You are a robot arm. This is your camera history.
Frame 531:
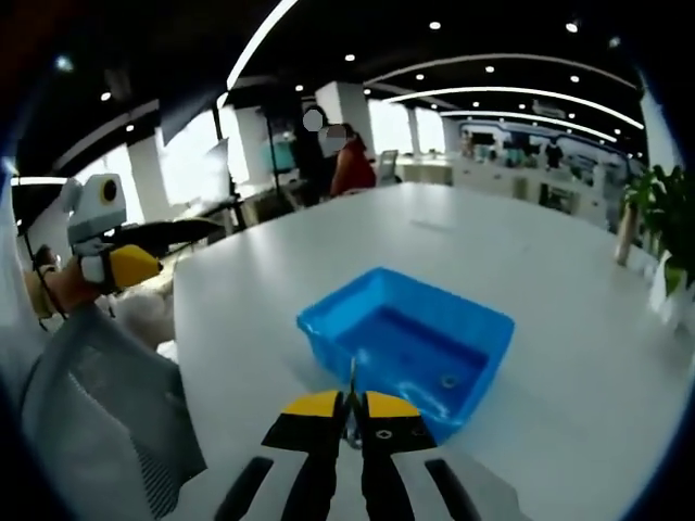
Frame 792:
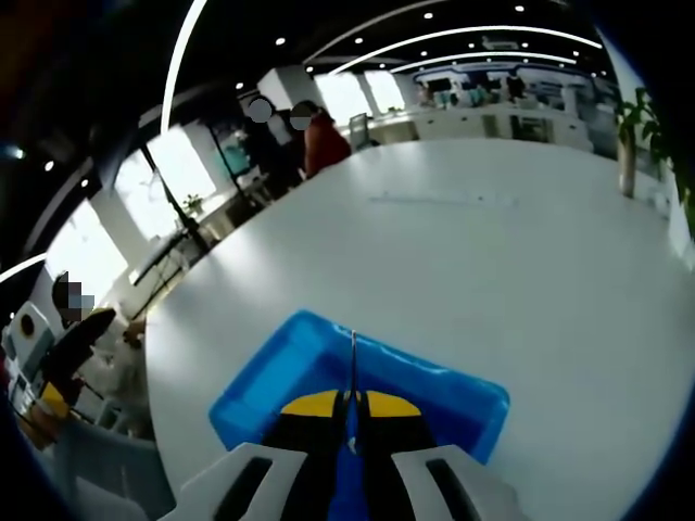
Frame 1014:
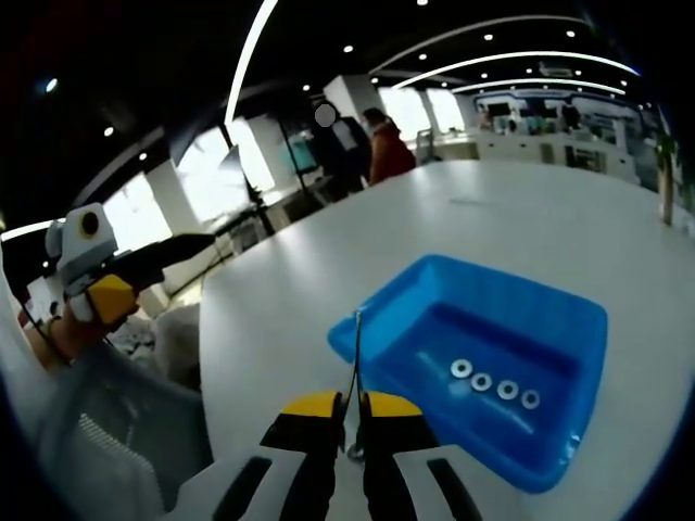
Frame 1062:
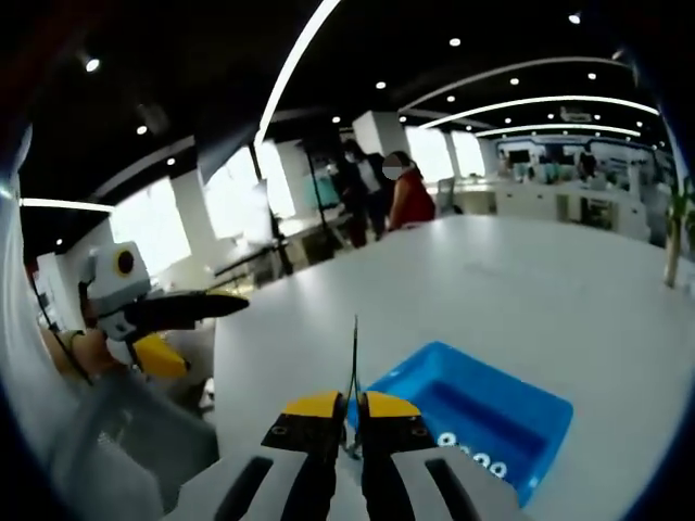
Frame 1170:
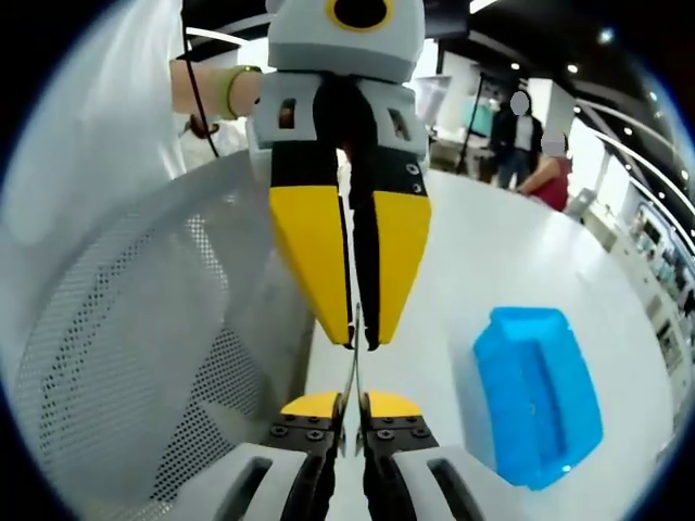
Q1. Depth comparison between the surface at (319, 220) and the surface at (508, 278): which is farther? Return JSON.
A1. {"answer": "surface at (508, 278)"}

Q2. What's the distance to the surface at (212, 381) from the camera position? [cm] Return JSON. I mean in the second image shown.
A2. {"answer_cm": 22.8}

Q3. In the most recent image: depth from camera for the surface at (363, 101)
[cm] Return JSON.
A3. {"answer_cm": 8.6}

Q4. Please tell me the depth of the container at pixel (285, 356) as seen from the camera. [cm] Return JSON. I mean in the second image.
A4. {"answer_cm": 17.5}

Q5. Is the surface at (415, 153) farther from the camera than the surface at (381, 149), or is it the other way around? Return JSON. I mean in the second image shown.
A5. {"answer": "surface at (381, 149)"}

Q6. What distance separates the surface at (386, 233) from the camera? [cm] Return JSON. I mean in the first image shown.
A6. {"answer_cm": 52.0}

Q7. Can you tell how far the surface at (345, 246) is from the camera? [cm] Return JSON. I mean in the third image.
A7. {"answer_cm": 42.9}

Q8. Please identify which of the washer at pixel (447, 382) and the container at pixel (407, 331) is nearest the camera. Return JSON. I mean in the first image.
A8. {"answer": "washer"}

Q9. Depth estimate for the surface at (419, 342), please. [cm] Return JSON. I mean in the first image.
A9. {"answer_cm": 23.0}

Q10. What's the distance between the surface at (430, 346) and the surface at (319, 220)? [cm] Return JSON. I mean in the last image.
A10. {"answer_cm": 19.0}

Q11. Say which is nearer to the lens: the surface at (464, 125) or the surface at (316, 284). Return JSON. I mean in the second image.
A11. {"answer": "surface at (316, 284)"}

